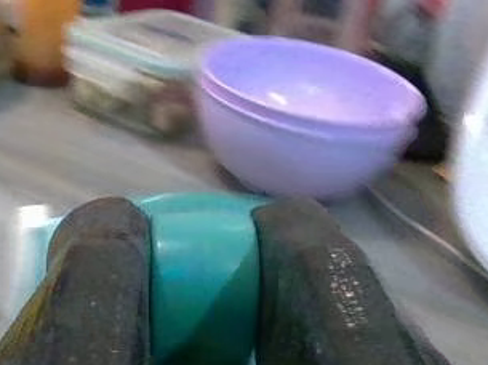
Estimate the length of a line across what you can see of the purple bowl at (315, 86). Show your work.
Physical size ≈ 14.7 cm
Edges: (201, 63), (424, 108)
Apparent size = √((424 − 201)² + (108 − 63)²) = 227 px
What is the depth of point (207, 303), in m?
0.083
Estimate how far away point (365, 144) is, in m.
0.379
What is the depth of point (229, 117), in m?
0.393
